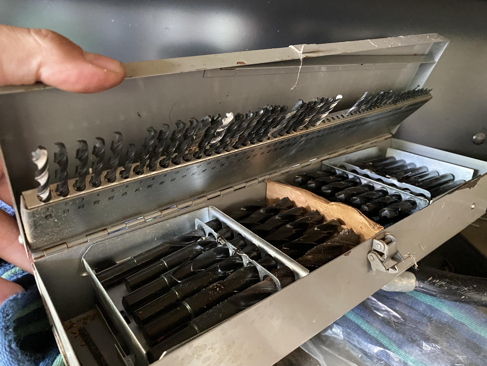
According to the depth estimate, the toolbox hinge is 31.8 cm from the camera.
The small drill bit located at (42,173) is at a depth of 20.2 cm.
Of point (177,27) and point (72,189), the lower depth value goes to point (72,189).
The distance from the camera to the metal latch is 26.8 cm.
